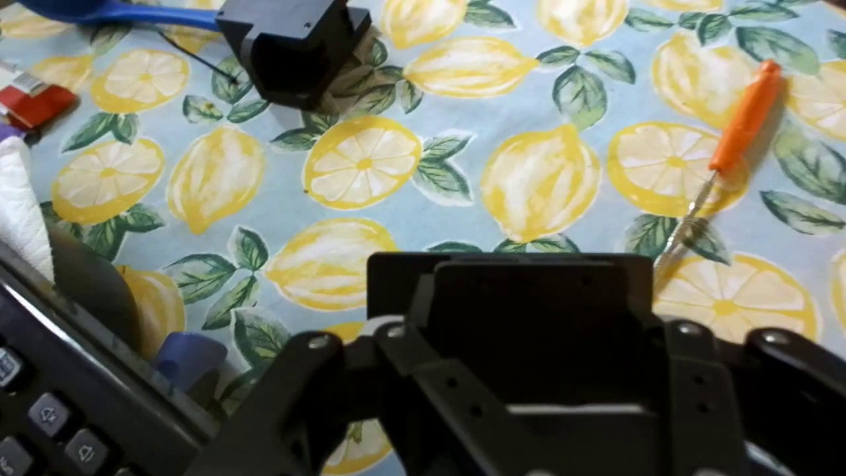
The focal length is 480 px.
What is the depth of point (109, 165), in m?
0.360
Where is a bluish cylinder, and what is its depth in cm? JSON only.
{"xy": [188, 357], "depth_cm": 24.2}
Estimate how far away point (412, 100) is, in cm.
35.1
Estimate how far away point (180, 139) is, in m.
0.362
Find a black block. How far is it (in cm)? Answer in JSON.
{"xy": [295, 44], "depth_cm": 33.2}
